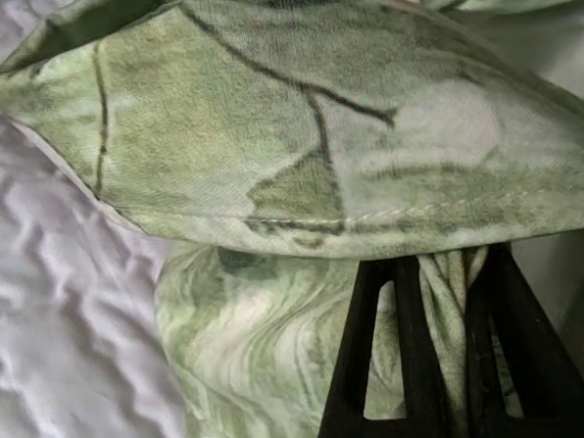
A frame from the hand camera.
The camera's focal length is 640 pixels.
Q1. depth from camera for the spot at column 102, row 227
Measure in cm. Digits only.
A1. 57.4

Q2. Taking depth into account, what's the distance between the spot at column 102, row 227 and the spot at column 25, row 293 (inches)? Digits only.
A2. 3.5

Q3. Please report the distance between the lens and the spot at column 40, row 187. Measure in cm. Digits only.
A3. 59.9

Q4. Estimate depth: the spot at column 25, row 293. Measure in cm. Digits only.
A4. 51.2

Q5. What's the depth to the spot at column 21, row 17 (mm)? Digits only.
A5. 823

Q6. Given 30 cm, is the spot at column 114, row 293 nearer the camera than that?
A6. no

